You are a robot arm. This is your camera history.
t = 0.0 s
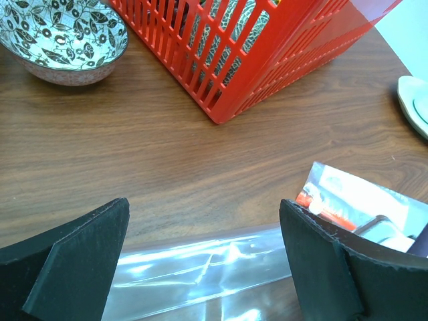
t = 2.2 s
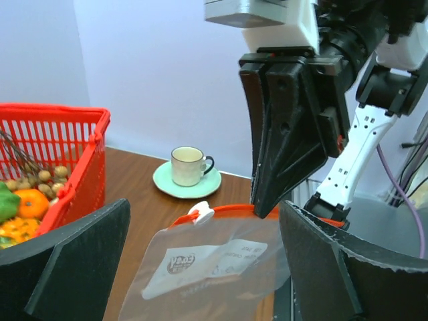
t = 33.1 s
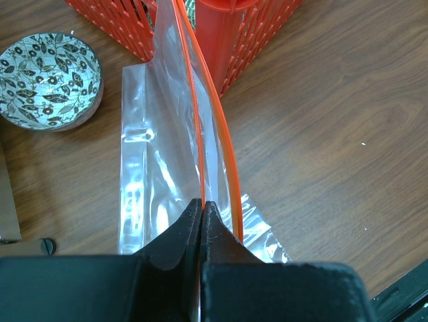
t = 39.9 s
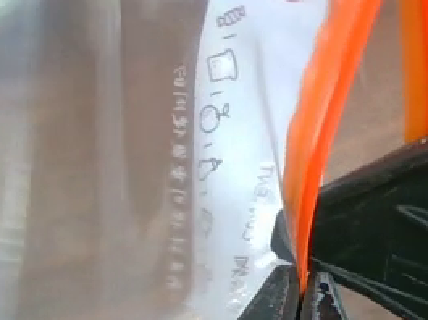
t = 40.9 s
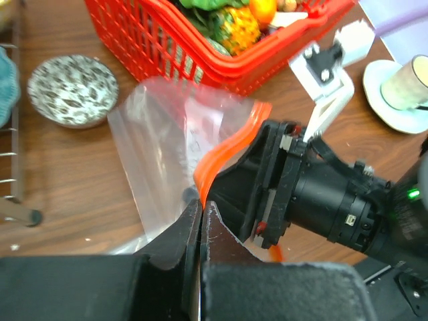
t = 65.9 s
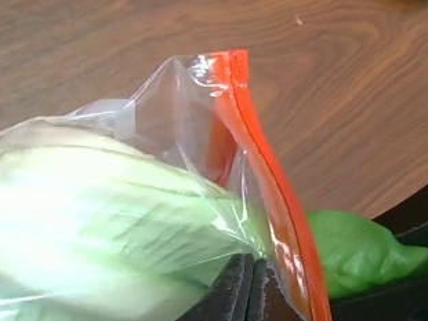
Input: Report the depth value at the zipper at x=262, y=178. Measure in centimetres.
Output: 16 cm
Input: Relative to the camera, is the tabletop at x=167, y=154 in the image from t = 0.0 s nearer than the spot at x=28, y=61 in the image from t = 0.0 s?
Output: nope
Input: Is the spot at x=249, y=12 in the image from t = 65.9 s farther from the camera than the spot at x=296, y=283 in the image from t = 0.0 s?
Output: yep
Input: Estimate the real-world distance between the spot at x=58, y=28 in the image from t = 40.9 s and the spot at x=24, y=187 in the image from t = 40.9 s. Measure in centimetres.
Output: 29 cm
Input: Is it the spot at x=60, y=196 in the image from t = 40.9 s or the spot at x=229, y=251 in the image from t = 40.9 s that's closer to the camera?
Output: the spot at x=229, y=251 in the image from t = 40.9 s
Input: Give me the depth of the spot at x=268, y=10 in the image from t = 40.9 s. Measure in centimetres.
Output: 49 cm
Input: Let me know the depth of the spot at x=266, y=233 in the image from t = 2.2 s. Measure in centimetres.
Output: 25 cm
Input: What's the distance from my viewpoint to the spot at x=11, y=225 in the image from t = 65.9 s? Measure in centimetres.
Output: 14 cm
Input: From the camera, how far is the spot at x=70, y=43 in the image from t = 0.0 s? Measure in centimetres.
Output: 30 cm
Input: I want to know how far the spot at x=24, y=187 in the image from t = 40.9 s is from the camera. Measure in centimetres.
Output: 36 cm
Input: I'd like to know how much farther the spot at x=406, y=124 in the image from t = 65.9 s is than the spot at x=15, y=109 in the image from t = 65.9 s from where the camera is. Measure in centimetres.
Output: 16 cm
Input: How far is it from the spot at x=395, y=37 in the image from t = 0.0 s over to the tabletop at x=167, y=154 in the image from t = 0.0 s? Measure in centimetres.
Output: 78 cm
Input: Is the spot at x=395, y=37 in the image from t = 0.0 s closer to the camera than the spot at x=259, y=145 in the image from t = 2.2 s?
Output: nope
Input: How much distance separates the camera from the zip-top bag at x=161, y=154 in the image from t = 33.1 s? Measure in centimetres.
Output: 32 cm
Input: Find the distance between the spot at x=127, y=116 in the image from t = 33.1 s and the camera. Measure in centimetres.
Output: 34 cm
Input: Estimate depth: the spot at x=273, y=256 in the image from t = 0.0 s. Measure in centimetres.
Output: 28 cm
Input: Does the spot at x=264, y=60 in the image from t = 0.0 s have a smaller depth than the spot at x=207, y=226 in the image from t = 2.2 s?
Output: nope
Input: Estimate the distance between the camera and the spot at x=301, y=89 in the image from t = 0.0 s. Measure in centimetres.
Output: 44 cm
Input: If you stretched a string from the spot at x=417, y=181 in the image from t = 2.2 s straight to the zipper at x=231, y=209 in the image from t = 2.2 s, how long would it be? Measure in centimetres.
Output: 76 cm
